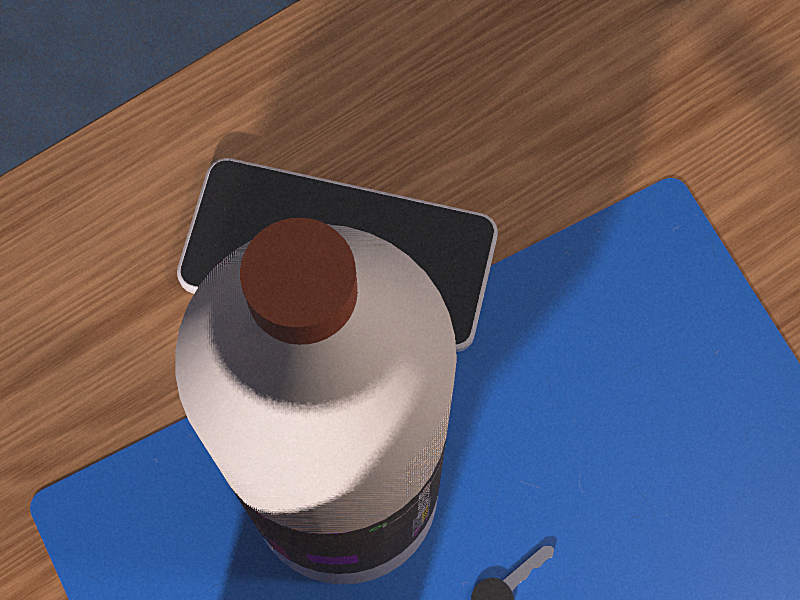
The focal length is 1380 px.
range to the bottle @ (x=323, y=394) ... 38.6 centimetres.
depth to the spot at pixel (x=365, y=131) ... 71.0 centimetres.
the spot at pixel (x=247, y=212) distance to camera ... 68.6 centimetres.
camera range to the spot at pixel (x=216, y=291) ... 41.2 centimetres.
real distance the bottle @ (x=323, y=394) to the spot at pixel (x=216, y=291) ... 5.1 centimetres.
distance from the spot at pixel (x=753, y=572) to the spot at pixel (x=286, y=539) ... 23.9 centimetres.
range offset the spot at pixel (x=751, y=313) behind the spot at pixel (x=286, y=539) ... 15.2 centimetres.
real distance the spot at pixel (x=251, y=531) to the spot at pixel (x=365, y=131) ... 21.3 centimetres.
